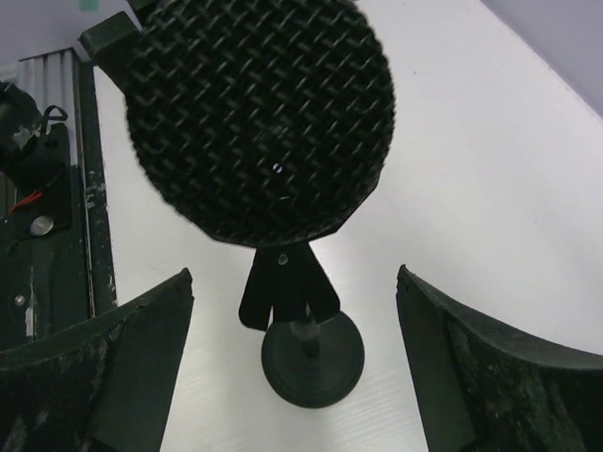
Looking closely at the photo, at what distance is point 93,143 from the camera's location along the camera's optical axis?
1.955ft

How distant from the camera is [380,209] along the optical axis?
50.4 centimetres

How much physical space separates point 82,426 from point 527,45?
79.1cm

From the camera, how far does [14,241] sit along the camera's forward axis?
512 millimetres

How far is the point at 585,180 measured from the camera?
506 millimetres

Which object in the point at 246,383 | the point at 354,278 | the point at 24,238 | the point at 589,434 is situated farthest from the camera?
the point at 24,238

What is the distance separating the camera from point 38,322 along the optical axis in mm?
455

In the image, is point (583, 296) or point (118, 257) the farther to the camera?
point (118, 257)

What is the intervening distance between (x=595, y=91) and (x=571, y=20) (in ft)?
0.366

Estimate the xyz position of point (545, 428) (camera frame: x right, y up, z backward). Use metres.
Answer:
(0.037, -0.031, -0.058)

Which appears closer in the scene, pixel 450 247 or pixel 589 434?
pixel 589 434

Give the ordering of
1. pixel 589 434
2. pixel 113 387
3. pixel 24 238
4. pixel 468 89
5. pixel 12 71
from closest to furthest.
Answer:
pixel 589 434 → pixel 113 387 → pixel 24 238 → pixel 468 89 → pixel 12 71

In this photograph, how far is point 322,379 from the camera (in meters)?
0.397

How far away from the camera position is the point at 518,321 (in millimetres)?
421

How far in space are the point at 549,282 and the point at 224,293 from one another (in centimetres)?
37.9

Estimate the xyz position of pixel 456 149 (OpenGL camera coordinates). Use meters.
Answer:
(0.220, 0.109, -0.546)

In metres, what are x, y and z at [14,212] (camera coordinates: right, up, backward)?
(-0.391, 0.018, -0.533)

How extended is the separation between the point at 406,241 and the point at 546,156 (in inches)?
9.72

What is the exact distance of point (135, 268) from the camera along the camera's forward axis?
484 millimetres

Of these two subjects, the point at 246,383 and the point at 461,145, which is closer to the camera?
the point at 246,383

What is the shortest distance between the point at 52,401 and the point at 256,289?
0.088m

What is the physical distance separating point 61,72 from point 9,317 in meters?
0.441

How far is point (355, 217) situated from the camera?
1.642 ft
